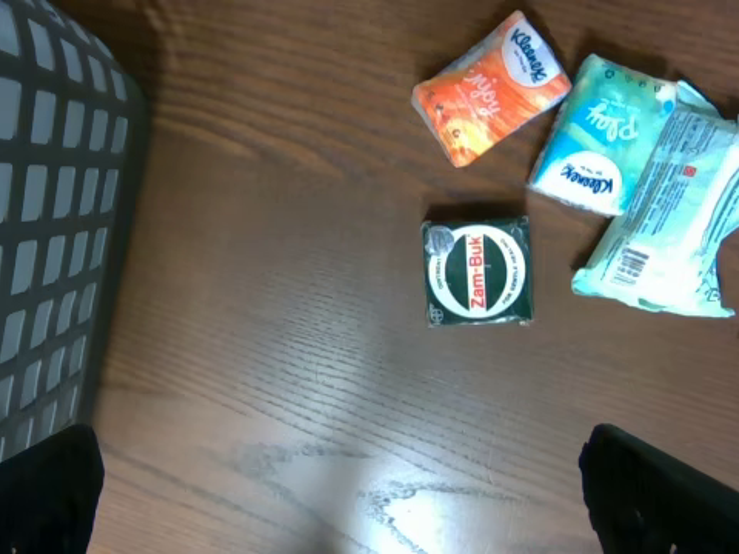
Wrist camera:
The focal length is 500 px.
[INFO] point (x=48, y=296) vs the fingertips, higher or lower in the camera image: higher
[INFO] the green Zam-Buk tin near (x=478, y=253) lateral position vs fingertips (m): right by 0.08
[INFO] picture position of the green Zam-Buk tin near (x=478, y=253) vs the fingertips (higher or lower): higher
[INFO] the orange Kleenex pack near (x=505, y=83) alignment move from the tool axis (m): right by 0.09 / up by 0.05
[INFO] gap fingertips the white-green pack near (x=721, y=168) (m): 0.27
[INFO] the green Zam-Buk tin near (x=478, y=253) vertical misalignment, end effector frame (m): down by 0.04
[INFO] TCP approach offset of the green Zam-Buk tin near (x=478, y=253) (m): 0.20
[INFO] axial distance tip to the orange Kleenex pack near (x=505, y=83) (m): 0.22
